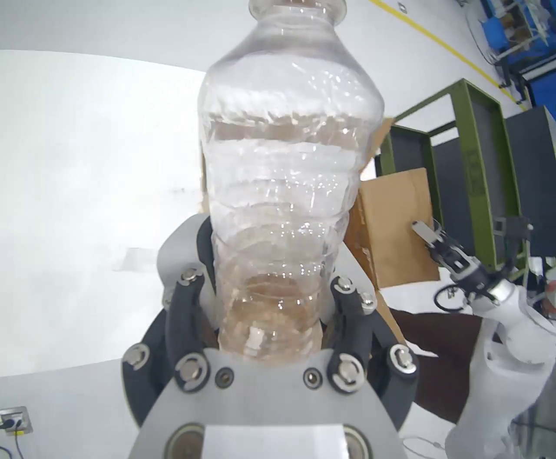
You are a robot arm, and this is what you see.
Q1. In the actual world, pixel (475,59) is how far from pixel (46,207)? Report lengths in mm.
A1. About 4945 millimetres

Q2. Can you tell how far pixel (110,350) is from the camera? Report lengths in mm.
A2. About 363 millimetres

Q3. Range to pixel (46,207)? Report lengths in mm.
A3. About 338 millimetres

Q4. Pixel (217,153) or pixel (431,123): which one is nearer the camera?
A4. Pixel (217,153)

